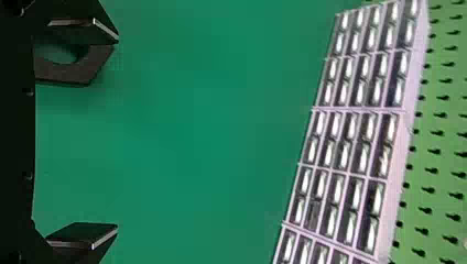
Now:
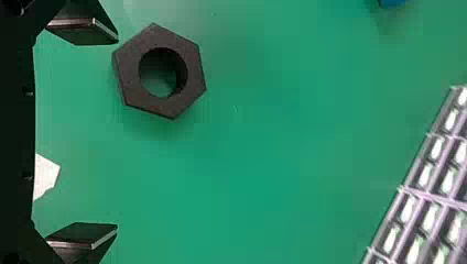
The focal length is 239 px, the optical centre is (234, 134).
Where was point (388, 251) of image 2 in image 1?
[312, 160]
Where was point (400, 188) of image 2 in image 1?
[312, 109]
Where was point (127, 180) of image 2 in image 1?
[57, 162]
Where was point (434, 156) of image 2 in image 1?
[332, 76]
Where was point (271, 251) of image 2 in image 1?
[221, 188]
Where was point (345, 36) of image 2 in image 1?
out of view
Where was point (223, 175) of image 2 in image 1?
[158, 133]
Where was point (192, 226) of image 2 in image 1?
[142, 187]
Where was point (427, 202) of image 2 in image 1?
[333, 114]
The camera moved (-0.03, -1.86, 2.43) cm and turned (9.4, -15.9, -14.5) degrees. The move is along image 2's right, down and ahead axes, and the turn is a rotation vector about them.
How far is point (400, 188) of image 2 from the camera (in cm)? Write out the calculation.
Match in image 1: (312, 109)
Lens distortion: small
Without the rotation = (312, 109) rotated by (-9.4, 15.9, 14.5) degrees = (394, 180)
Shift in y = 180 − 188 = -8 px, too small to triangulate
Estimated depth ≈ 57.1 cm
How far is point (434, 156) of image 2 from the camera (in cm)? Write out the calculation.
Match in image 1: (332, 76)
Lens distortion: small
Without the rotation = (332, 76) rotated by (-9.4, 15.9, 14.5) degrees = (427, 149)
Shift in x = 427 − 434 = -7 px, too small to triangulate
Estimated depth ≈ 55.7 cm
